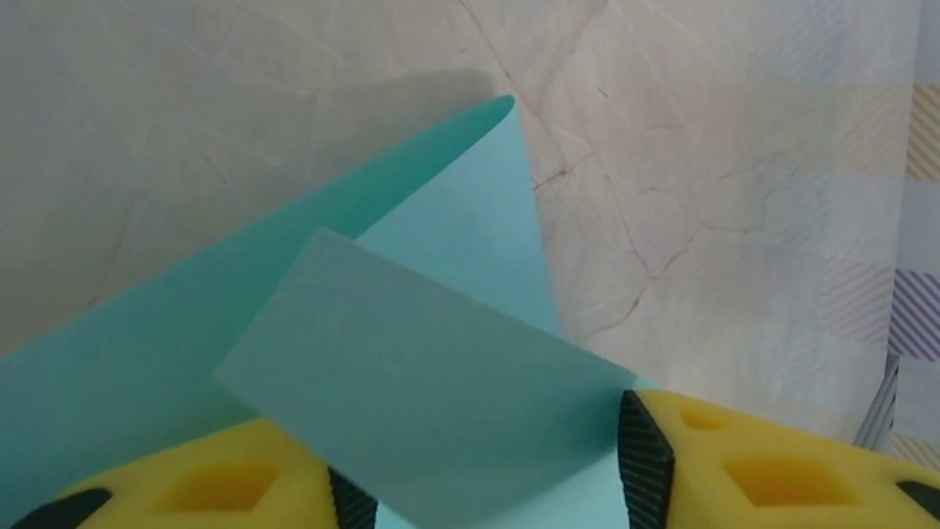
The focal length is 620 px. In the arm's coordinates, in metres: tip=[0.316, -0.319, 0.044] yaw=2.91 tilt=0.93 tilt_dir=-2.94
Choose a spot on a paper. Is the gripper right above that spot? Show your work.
Paper: at (460, 413)
Spot straight below the gripper: (500, 421)
Offset right in the image ≈ -0.014 m
Offset up in the image ≈ 0.008 m
Image right, in the arm's axes = (cos(yaw), sin(yaw)) = (cos(2.91), sin(2.91)) = (-0.973, 0.230)
Image up, in the arm's axes = (-sin(yaw), cos(yaw)) = (-0.230, -0.973)
Move = offset right * image right + offset up * image up = -0.014 * (-0.973, 0.230) + 0.008 * (-0.230, -0.973) = (0.012, -0.011) m
Goal = tip + move = (0.316, -0.319) + (0.012, -0.011) = (0.328, -0.330) m
Length of the move = sqrt(0.012^2 + (-0.011)^2) = 0.016 m
Lined up (within 0.02 m)? 0.016 < 0.02, so yes
